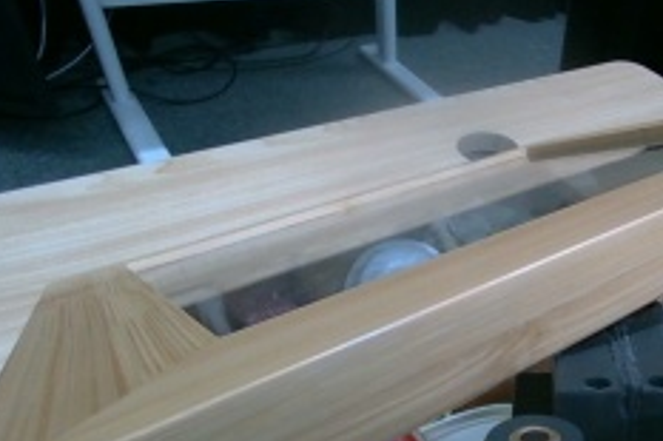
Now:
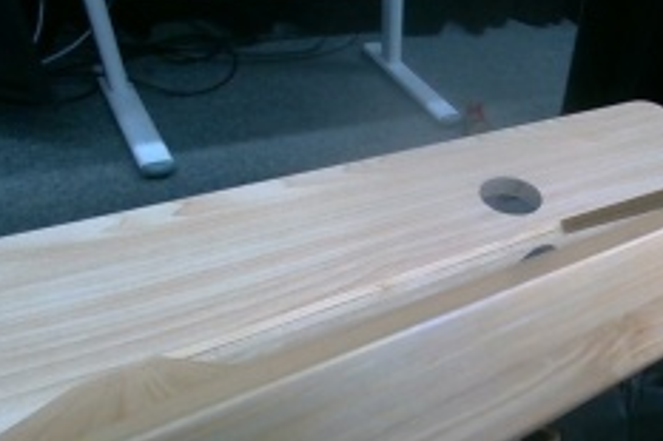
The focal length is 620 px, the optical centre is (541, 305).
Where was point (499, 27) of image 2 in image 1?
[493, 23]
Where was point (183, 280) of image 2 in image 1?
[164, 229]
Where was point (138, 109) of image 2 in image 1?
[140, 117]
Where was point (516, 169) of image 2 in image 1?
[494, 124]
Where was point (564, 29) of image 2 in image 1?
[557, 22]
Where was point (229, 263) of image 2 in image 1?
[209, 213]
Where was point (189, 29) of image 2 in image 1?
[188, 41]
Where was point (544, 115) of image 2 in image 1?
hidden
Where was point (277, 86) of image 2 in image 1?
[276, 91]
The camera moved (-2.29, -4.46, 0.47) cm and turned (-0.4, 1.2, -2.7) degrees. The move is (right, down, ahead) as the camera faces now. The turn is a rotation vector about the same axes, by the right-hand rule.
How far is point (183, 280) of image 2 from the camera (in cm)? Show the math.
Match in image 1: (164, 229)
Lens distortion: small
With the camera's turn undone = (164, 229) rotated by (0.4, -1.2, 2.7) degrees = (150, 205)
Parallax in y = 205 − 280 = -75 px
Pixels from centre = 205 − 305 = -100 px
Depth = (focal length × move down − pixels from centre × move ahead) ÷ parallax = (620 × (-4.46) − (-100) × 0.47) ÷ (-75) = (-2765.2 − (-47)) ÷ (-75) = -2718.2 ÷ (-75) = 36.2 cm
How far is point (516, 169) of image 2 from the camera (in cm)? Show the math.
Match in image 1: (494, 124)
Lens distortion: small
With the camera's turn undone = (494, 124) rotated by (0.4, -1.2, 2.7) degrees = (490, 117)
Parallax in y = 117 − 169 = -52 px
Pixels from centre = 117 − 305 = -188 px
Depth = (focal length × move down − pixels from centre × move ahead) ÷ parallax = (620 × (-4.46) − (-188) × 0.47) ÷ (-52) = (-2765.2 − (-88.36)) ÷ (-52) = -2676.84 ÷ (-52) = 51.5 cm
